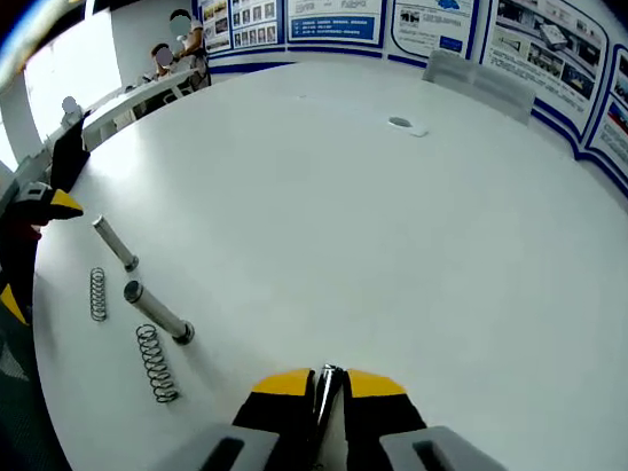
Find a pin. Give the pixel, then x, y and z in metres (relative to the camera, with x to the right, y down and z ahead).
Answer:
(328, 392), at (0.006, 0.078, 0.103)

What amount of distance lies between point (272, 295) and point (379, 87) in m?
0.60

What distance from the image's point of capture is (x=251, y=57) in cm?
252.8

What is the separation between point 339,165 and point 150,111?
2.54 metres

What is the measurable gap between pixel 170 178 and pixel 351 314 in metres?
0.26

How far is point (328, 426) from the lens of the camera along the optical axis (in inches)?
3.79

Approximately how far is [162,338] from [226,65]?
4073mm

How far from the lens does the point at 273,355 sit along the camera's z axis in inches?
4.91

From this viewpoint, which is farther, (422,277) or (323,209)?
(323,209)

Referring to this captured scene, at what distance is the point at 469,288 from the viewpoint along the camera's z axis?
0.486 ft

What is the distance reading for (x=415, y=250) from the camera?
0.17m

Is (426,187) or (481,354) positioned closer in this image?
(481,354)

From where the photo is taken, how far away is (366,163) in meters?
0.26

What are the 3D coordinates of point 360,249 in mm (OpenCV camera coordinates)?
(34, 10, 175)

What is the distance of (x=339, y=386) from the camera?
4.18 inches

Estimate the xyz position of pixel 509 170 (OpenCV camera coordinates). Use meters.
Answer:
(0.296, -0.110, 0.274)

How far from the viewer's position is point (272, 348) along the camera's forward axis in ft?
0.42

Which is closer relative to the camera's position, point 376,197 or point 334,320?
point 334,320
